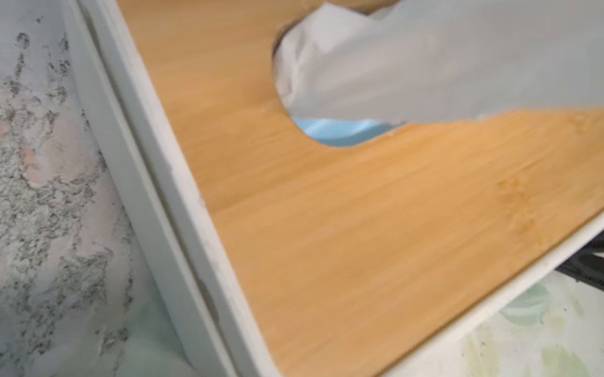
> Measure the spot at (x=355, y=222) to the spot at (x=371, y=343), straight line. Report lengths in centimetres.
About 2.5 cm
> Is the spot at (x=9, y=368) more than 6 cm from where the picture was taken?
Yes
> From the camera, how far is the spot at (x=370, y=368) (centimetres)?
About 9.0 cm
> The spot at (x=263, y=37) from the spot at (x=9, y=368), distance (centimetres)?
About 11.0 cm
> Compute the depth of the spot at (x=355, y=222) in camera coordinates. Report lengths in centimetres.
About 9.8 cm
